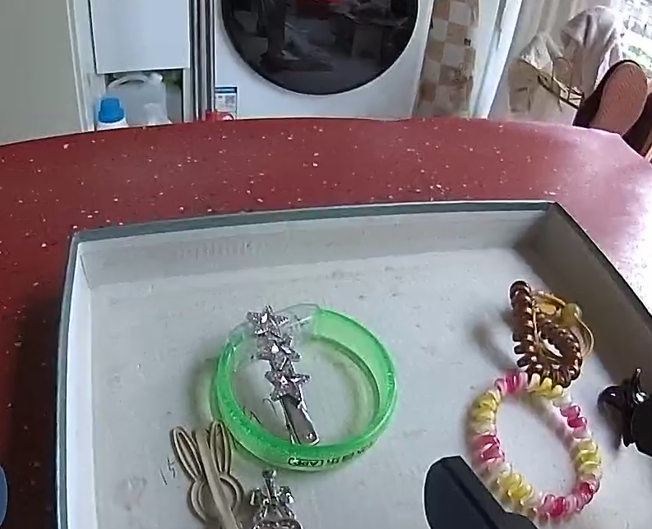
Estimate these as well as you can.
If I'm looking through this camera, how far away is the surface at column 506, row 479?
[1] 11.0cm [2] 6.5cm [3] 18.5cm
3
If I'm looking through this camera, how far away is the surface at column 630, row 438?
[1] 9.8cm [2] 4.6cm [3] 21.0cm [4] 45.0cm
3
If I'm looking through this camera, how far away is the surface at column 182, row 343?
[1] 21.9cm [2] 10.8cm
1
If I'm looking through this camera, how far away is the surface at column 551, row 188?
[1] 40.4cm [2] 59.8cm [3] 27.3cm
1
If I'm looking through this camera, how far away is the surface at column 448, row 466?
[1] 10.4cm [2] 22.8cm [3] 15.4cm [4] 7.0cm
1
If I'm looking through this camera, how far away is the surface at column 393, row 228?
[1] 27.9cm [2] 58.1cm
1
